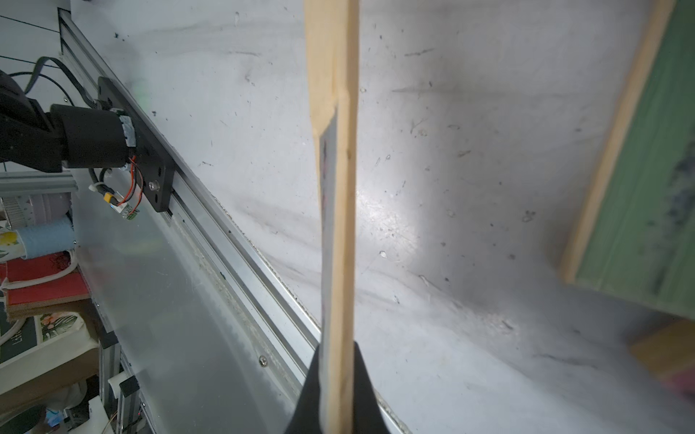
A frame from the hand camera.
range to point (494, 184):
0.107 meters
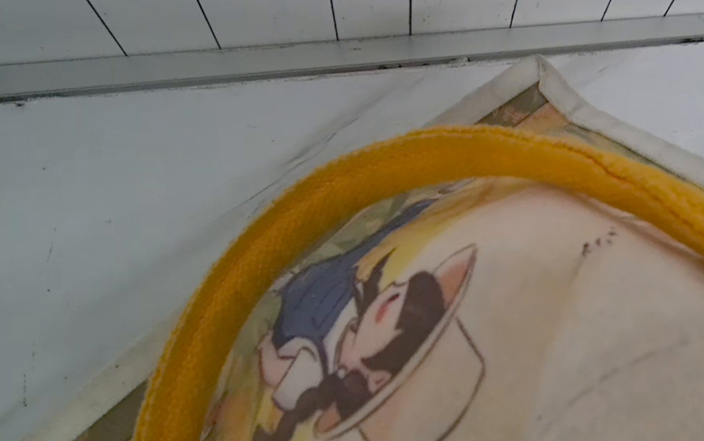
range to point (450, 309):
0.138 meters
